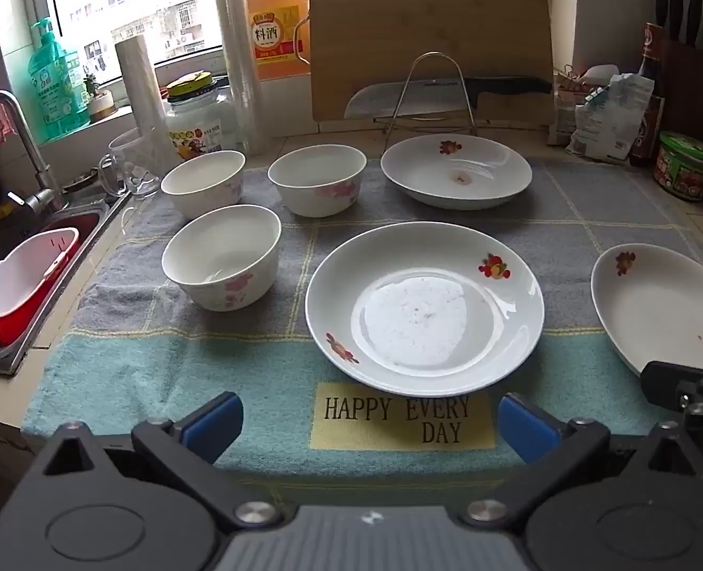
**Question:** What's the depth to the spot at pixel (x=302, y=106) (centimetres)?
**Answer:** 60.7 centimetres

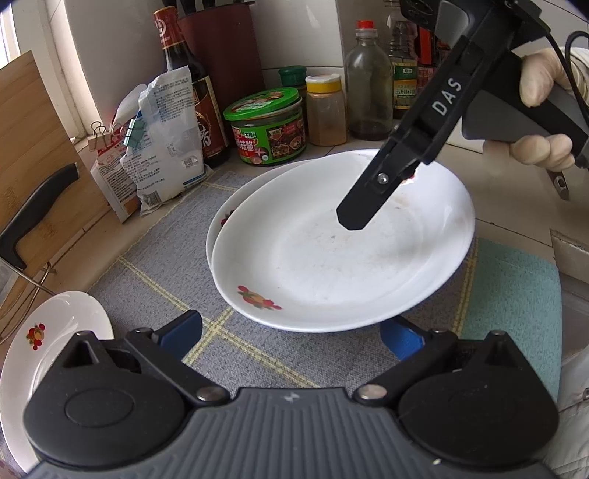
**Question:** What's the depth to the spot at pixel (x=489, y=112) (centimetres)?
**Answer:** 11.8 centimetres

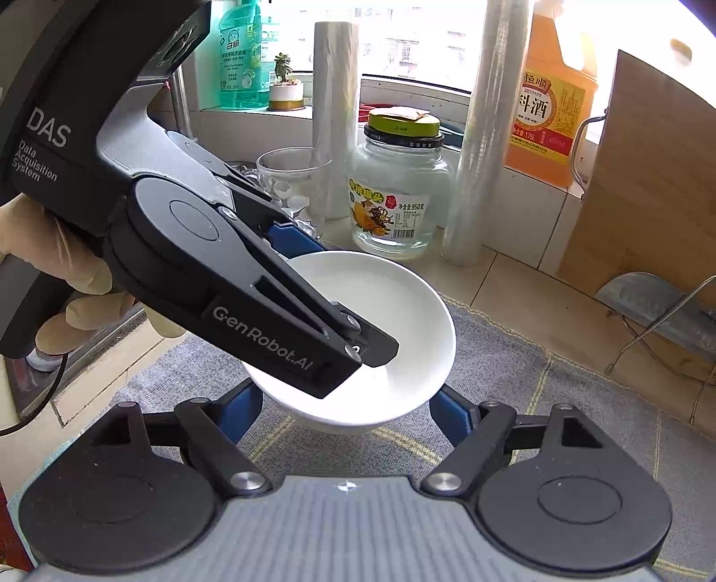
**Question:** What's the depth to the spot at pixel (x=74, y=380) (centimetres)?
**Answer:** 22.0 centimetres

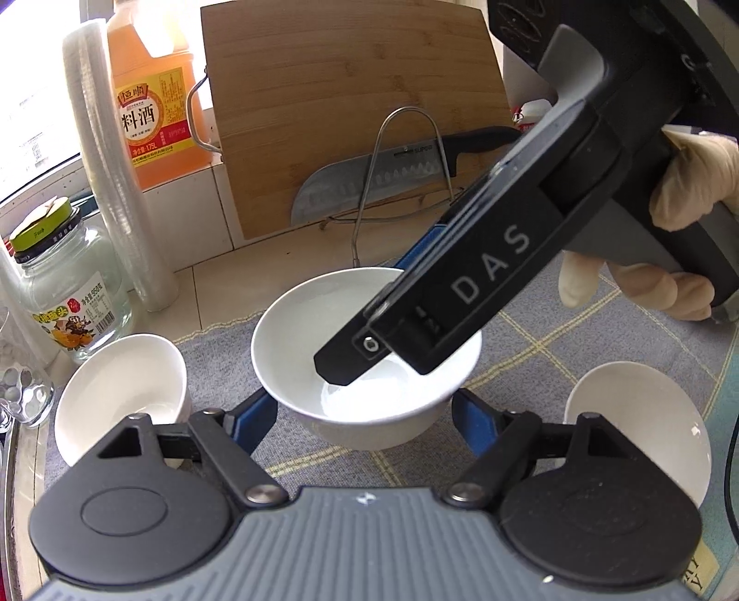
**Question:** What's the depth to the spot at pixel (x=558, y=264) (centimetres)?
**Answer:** 33.5 centimetres

